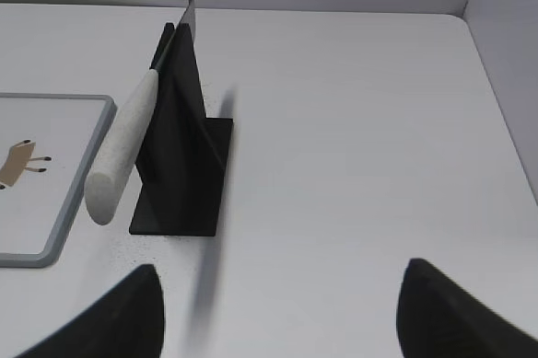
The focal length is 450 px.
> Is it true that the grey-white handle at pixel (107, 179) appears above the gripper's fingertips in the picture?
yes
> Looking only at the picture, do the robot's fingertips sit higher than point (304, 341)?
yes
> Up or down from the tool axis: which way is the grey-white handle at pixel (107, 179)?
down
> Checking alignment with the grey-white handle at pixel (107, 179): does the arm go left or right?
left
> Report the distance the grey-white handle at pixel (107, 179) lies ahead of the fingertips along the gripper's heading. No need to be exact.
14 cm
